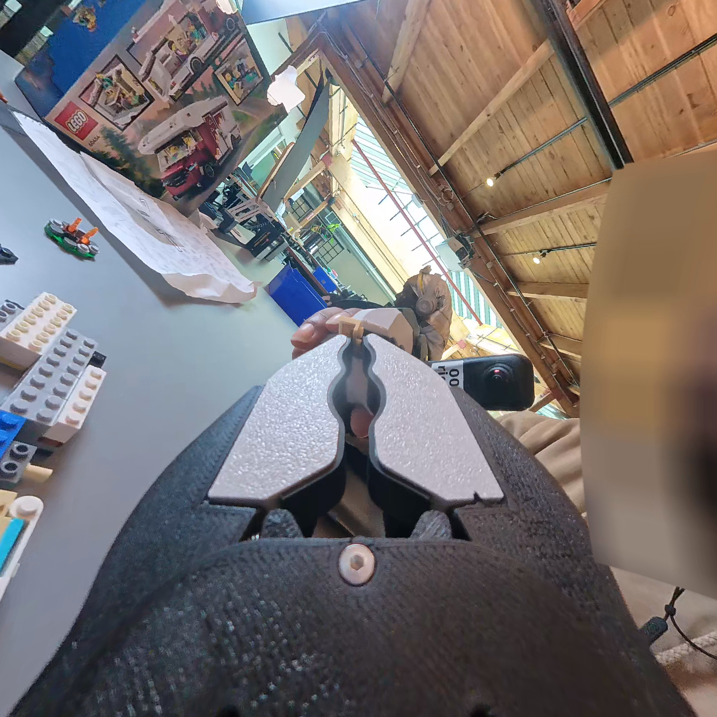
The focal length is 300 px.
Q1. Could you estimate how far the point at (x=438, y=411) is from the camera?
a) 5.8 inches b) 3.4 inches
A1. b

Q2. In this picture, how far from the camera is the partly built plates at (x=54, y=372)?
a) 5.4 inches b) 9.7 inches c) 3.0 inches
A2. a

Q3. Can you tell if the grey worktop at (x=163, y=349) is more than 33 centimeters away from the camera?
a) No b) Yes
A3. a

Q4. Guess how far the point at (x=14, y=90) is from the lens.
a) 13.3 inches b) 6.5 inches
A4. a

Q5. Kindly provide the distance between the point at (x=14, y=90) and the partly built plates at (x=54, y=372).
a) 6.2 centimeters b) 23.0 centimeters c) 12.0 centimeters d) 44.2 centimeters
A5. d

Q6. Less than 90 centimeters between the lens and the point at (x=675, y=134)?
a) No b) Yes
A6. a

